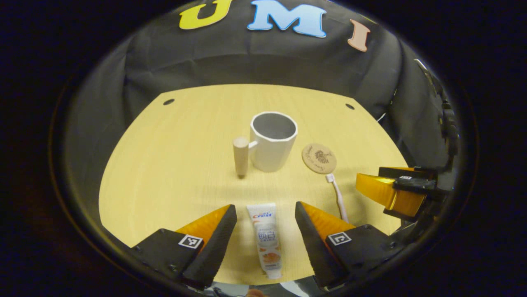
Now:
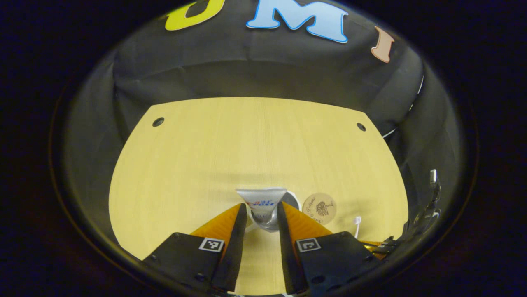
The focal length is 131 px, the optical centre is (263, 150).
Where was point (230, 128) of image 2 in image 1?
[230, 101]
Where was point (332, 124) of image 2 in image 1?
[317, 102]
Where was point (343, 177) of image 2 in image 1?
[325, 135]
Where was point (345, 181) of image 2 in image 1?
[326, 138]
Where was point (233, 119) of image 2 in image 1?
[233, 96]
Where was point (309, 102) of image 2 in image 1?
[300, 88]
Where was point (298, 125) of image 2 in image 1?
[285, 100]
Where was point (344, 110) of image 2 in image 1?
[334, 95]
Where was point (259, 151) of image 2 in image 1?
[249, 113]
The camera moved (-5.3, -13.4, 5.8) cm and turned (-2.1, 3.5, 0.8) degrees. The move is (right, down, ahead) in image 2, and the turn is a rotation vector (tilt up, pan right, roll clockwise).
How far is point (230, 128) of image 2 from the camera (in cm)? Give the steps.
In image 1: (230, 101)
Lens distortion: too large to triangulate
Depth by eye ≈ 32.9 cm
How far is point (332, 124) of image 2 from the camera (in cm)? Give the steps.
In image 1: (317, 102)
Lens distortion: too large to triangulate
Depth by eye ≈ 40.2 cm
